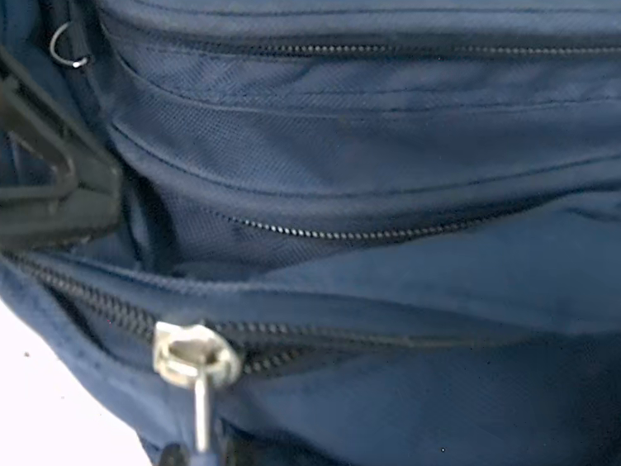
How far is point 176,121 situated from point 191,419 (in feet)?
0.209

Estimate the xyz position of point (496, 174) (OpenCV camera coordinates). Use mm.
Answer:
(38, -12, 128)

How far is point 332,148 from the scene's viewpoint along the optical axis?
12.8 centimetres

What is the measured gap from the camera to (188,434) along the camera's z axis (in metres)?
0.094

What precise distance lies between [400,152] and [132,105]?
63mm

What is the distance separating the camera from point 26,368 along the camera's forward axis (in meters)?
0.156

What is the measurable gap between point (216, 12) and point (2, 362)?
113mm

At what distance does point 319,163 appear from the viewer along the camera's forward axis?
0.128 m

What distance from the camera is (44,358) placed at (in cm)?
15.8

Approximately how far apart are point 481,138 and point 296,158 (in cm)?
4.0

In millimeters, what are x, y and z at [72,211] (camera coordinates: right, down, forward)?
(-46, -4, 103)

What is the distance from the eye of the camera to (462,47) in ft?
0.410

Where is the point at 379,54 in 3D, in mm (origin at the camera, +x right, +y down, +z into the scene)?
(14, -37, 124)

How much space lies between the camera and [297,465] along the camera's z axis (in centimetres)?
13.5

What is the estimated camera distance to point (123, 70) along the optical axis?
0.423 feet

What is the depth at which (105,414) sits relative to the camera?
158mm

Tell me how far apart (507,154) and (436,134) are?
0.048 ft
